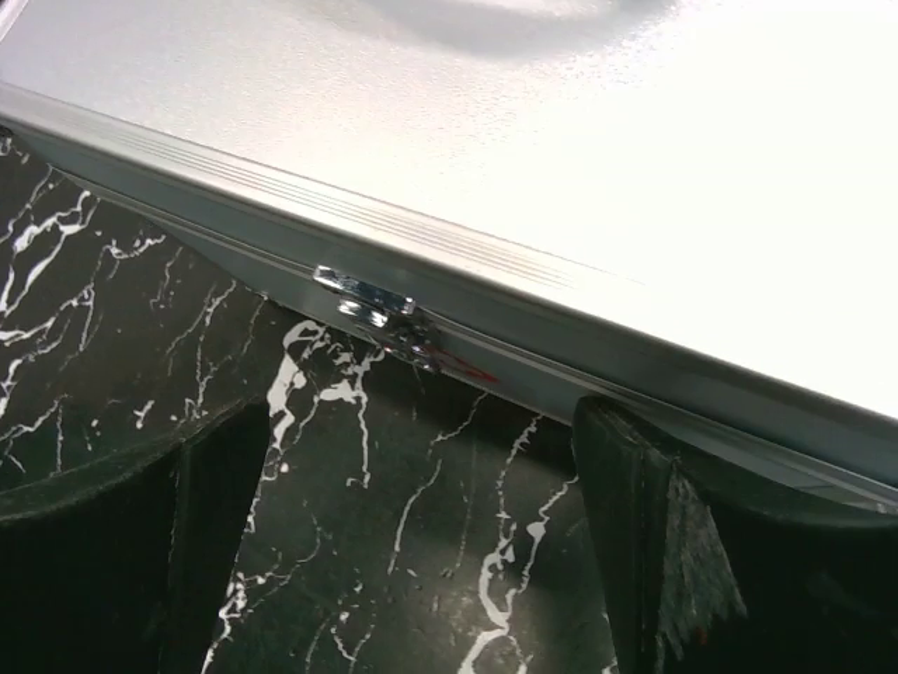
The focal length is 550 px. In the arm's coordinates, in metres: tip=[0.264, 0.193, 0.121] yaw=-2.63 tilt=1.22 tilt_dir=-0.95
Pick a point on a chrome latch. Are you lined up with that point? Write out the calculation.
Chrome latch: at (387, 316)
Where the gripper would land if it went straight down: (490, 452)
Offset right in the picture: about -0.001 m
Offset up in the picture: about 0.018 m
Picture right, in the arm's axes = (cos(yaw), sin(yaw)) = (cos(-2.63), sin(-2.63)) = (-0.872, -0.490)
Picture up, in the arm's axes = (-sin(yaw), cos(yaw)) = (0.490, -0.872)
Move = offset right * picture right + offset up * picture up = -0.001 * (-0.872, -0.490) + 0.018 * (0.490, -0.872) = (0.010, -0.015) m
Target = tip + move = (0.264, 0.193) + (0.010, -0.015) = (0.274, 0.178) m
Distance to move = sqrt(0.010^2 + (-0.015)^2) = 0.018 m
Lined up (within 0.02 m)? 0.018 < 0.02, so yes
